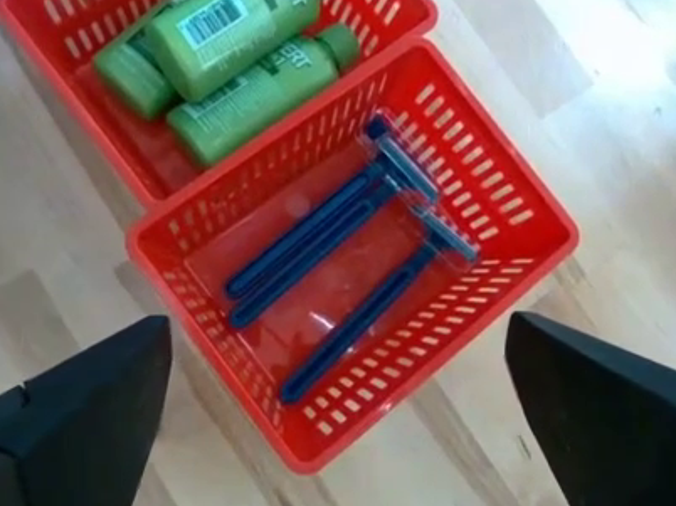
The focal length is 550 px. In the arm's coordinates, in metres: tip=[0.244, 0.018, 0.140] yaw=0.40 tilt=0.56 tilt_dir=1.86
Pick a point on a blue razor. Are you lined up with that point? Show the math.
Blue razor: pixel (443, 239)
Going straight down, the gripper lands at: (301, 356)
Gap right in the image ≈ 0.067 m
Gap up in the image ≈ 0.055 m
Image right, in the arm's axes = (cos(yaw), sin(yaw)) = (cos(0.40), sin(0.40)) = (0.921, 0.389)
Image up, in the arm's axes = (-sin(yaw), cos(yaw)) = (-0.389, 0.921)
Move = gap right × image right + gap up × image up = 0.067 × (0.921, 0.389) + 0.055 × (-0.389, 0.921) = (0.040, 0.077) m
New position = tip + move = (0.244, 0.018) + (0.040, 0.077) = (0.284, 0.095) m
Length of the move = √(0.040² + 0.077²) = 0.087 m
Lined up (within 0.02 m)? 0.087 ≥ 0.02, so no
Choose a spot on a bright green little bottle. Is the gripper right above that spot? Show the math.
Bright green little bottle: pixel (125, 63)
Going straight down, the gripper lands at: (301, 356)
Gap right in the image ≈ -0.083 m
Gap up in the image ≈ 0.130 m
Image right, in the arm's axes = (cos(yaw), sin(yaw)) = (cos(0.40), sin(0.40)) = (0.921, 0.389)
Image up, in the arm's axes = (-sin(yaw), cos(yaw)) = (-0.389, 0.921)
Move = gap right × image right + gap up × image up = -0.083 × (0.921, 0.389) + 0.130 × (-0.389, 0.921) = (-0.127, 0.087) m
New position = tip + move = (0.244, 0.018) + (-0.127, 0.087) = (0.117, 0.105) m
Length of the move = √((-0.127)² + 0.087²) = 0.154 m
Lined up (within 0.02 m)? 0.154 ≥ 0.02, so no
